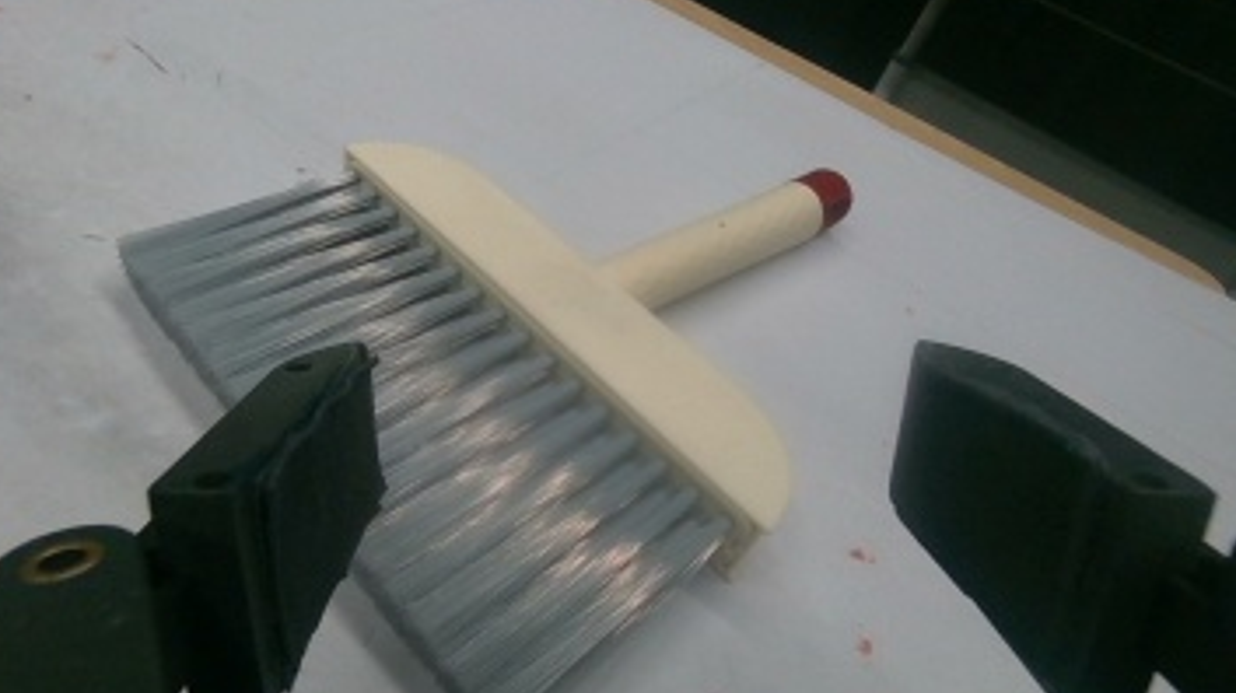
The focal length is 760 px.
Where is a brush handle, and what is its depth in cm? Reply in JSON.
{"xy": [730, 239], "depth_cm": 24.7}
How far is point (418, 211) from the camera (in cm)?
21.1
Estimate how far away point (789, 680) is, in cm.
16.5
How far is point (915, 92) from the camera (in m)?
1.568
